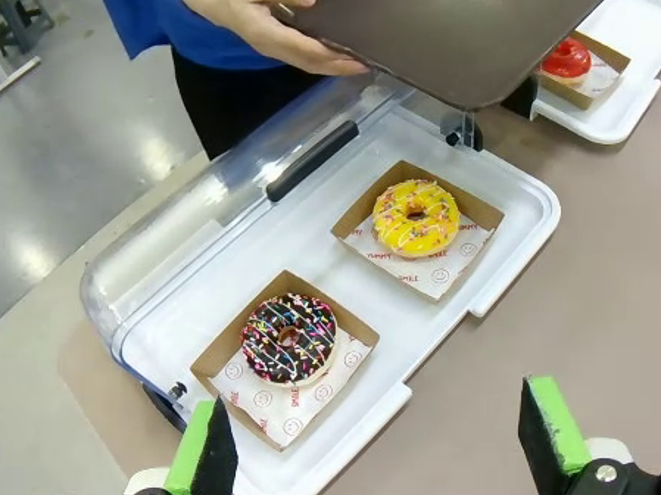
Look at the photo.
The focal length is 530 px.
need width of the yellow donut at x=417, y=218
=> About 9.3 cm, judging by the image.
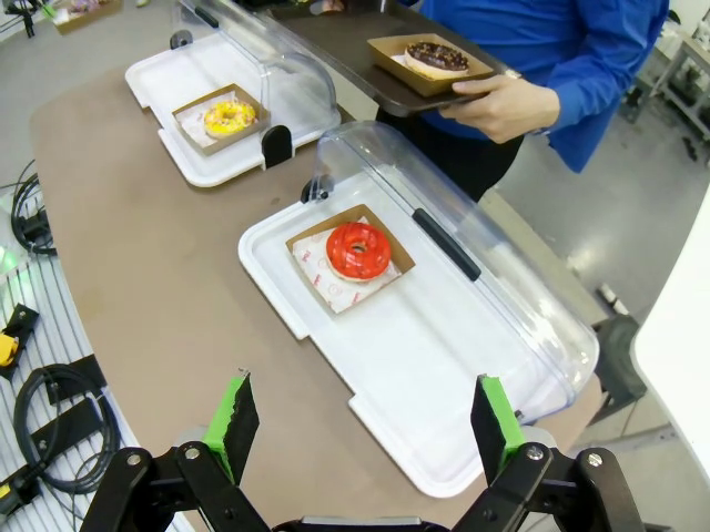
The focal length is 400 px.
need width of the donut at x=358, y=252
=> About 9.1 cm, judging by the image.
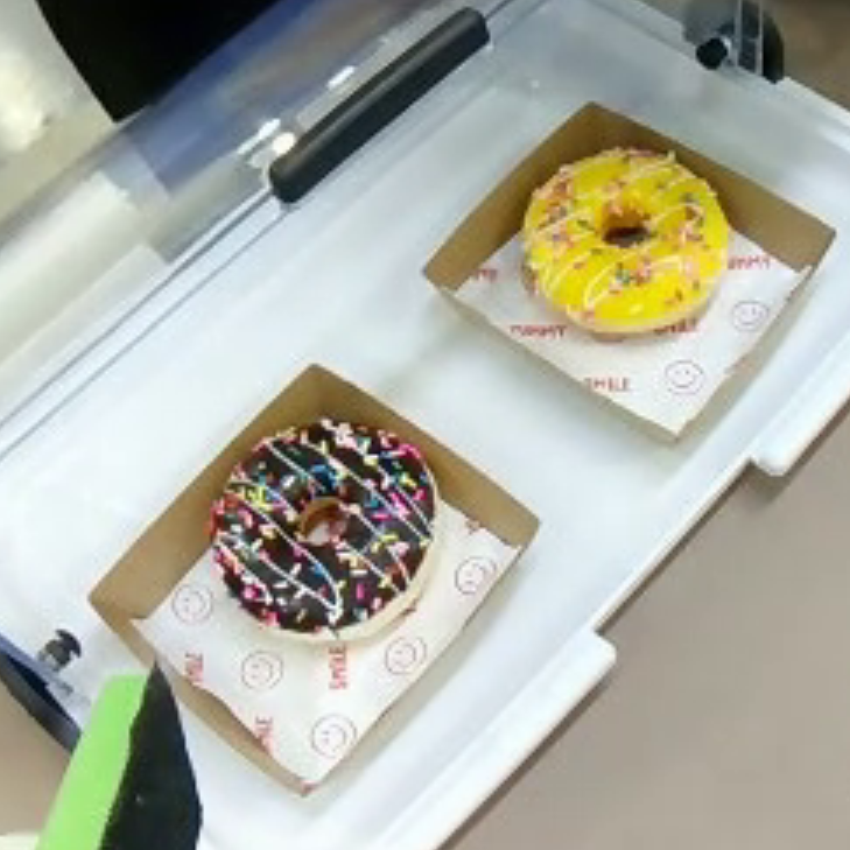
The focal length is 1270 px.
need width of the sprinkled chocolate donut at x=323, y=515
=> About 9.0 cm, judging by the image.
